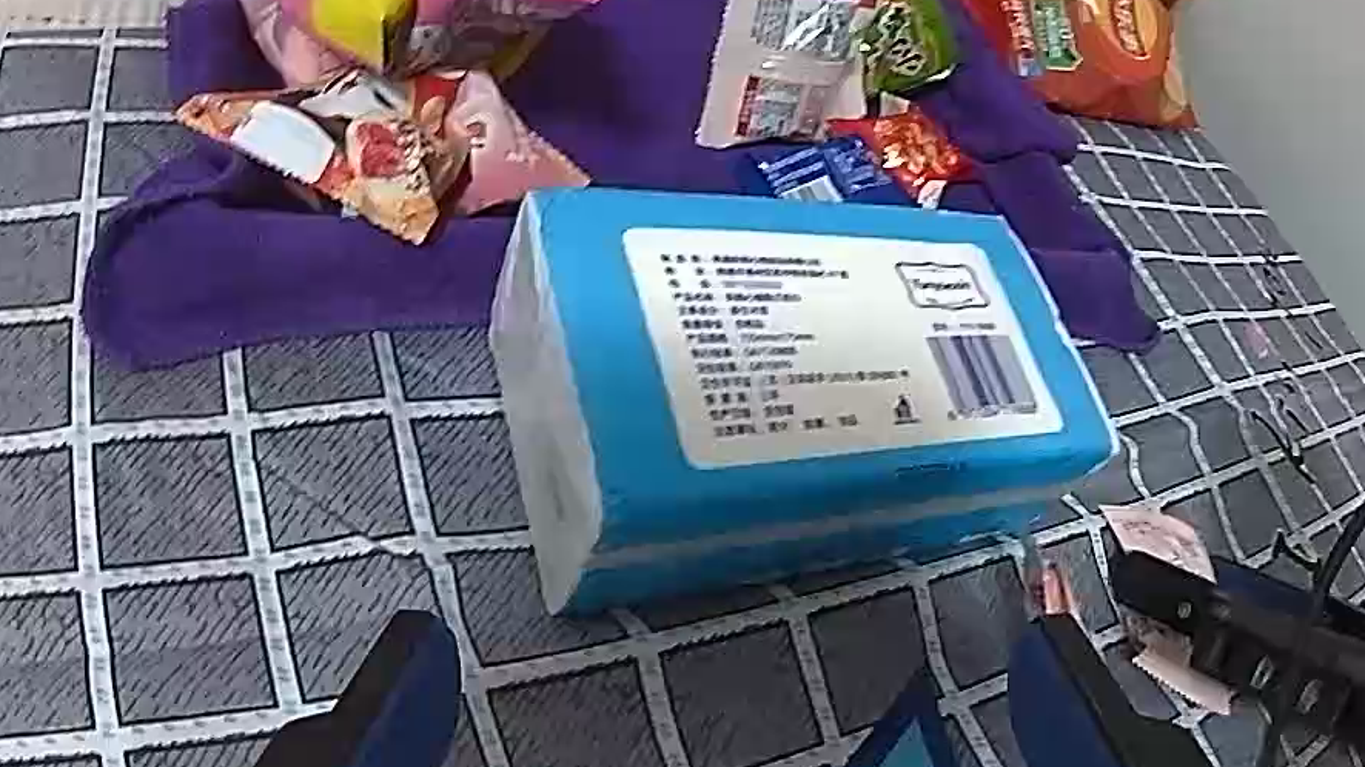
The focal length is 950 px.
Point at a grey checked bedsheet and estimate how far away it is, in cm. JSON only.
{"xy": [96, 573], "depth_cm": 17.7}
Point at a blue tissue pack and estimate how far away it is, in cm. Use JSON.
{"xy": [737, 385], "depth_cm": 20.9}
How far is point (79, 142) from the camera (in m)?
0.24
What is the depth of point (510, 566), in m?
0.22
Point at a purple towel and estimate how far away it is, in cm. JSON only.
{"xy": [207, 261], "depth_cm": 20.5}
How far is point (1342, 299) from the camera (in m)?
0.62
